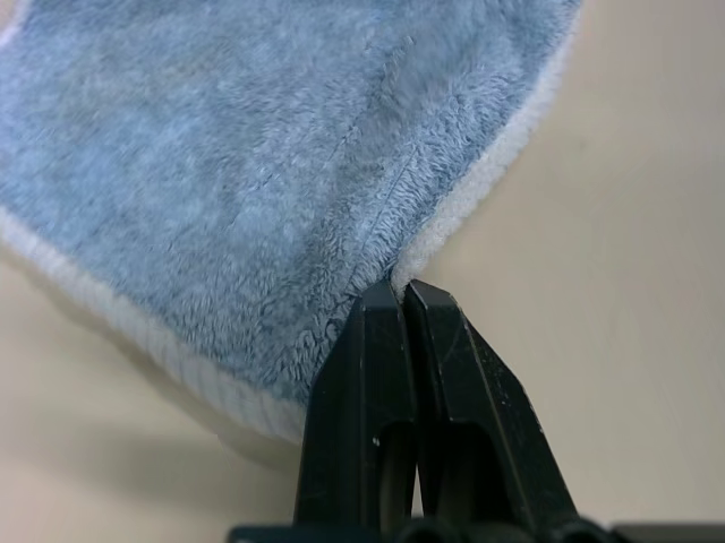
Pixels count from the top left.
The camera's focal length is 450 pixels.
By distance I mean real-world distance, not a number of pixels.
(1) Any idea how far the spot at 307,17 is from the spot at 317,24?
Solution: The actual distance between the spot at 307,17 and the spot at 317,24 is close to 0.6 centimetres.
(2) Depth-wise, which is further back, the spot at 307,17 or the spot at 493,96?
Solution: Of the spot at 307,17 and the spot at 493,96, the camera is farther from the spot at 307,17.
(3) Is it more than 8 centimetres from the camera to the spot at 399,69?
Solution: yes
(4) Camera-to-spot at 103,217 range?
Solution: The z-distance from the camera to the spot at 103,217 is 12.2 centimetres.
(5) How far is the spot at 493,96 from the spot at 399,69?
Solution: distance from the spot at 493,96 to the spot at 399,69 is roughly 2.6 centimetres
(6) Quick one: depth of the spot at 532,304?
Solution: The distance from the camera to the spot at 532,304 is 10.5 centimetres.
